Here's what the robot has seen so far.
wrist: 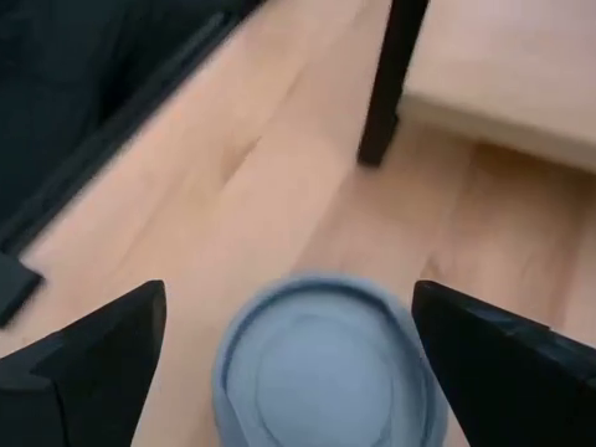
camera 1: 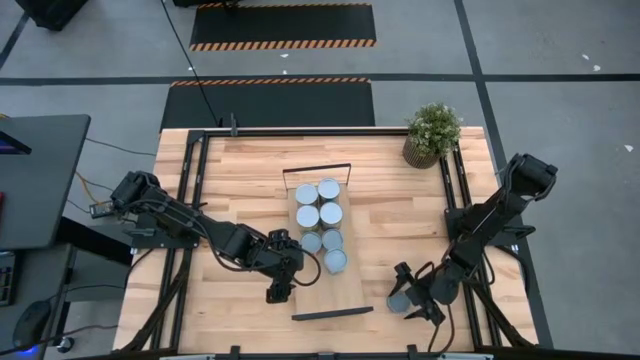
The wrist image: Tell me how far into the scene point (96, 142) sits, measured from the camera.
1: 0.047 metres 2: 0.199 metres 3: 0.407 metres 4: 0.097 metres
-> 2: 0.199 metres
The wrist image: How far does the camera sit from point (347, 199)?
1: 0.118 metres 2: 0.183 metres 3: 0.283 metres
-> 2: 0.183 metres
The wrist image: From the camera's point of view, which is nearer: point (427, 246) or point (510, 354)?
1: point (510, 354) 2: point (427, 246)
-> 1: point (510, 354)
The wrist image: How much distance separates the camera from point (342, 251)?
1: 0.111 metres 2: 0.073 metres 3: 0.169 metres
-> 3: 0.169 metres
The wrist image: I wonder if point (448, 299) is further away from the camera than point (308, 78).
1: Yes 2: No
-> 2: No
